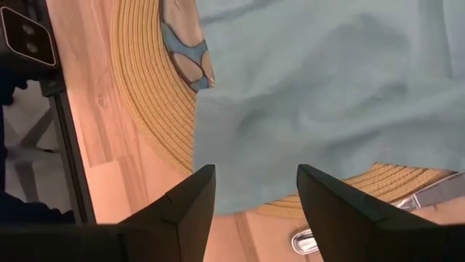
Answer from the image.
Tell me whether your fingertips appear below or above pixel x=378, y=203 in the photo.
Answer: The fingertips appear above pixel x=378, y=203 in the photo.
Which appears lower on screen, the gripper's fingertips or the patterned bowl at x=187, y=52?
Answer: In the picture, the gripper's fingertips appear lower than the patterned bowl at x=187, y=52.
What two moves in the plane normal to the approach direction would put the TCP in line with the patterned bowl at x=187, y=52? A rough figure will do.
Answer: Roughly 54mm left and 49mm up.
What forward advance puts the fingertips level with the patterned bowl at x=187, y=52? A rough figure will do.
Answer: That'd be 134mm.
